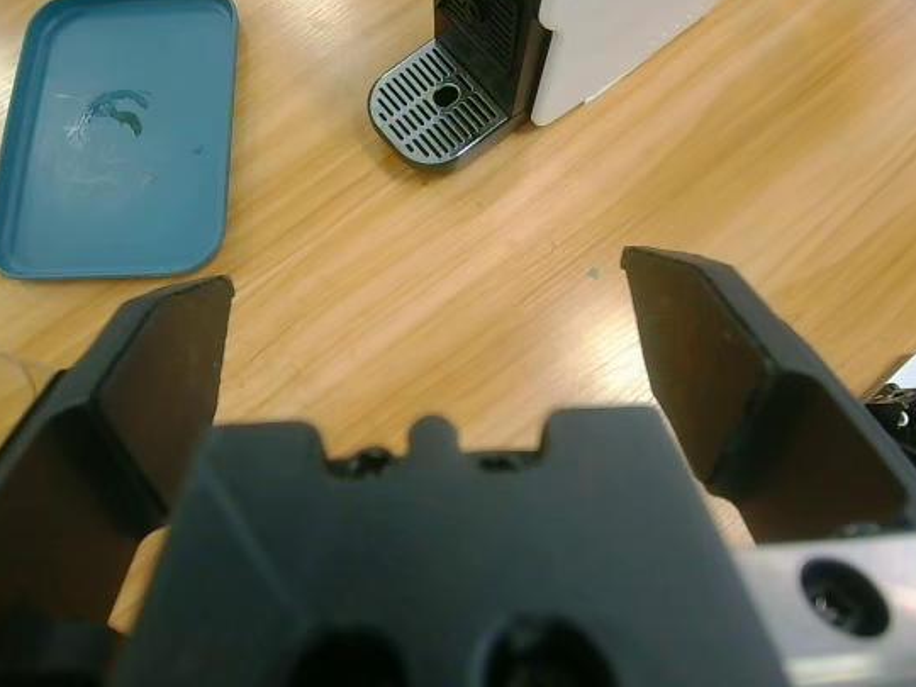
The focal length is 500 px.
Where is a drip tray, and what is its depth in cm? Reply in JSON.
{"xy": [433, 111], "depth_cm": 34.8}
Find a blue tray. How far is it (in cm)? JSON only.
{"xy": [116, 148], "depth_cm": 37.4}
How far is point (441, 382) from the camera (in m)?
0.33
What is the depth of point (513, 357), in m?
0.33
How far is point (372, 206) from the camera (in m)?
0.36
